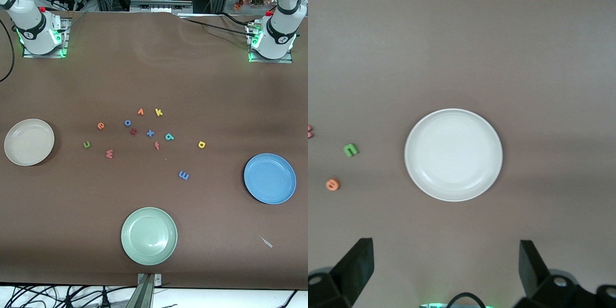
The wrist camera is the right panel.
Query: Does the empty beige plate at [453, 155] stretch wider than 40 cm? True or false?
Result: false
